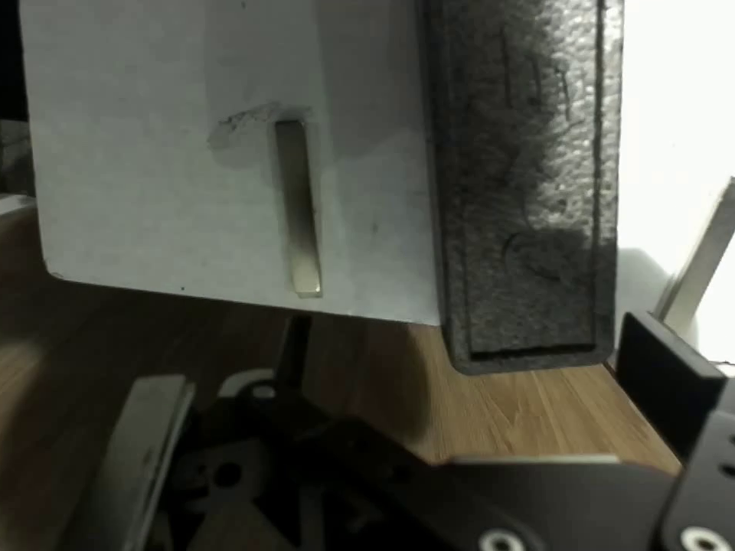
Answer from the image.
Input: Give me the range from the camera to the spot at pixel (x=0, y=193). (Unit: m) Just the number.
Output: 1.071
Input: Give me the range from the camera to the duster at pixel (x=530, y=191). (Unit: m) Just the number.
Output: 0.159
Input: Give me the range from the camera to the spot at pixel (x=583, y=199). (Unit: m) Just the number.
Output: 0.159
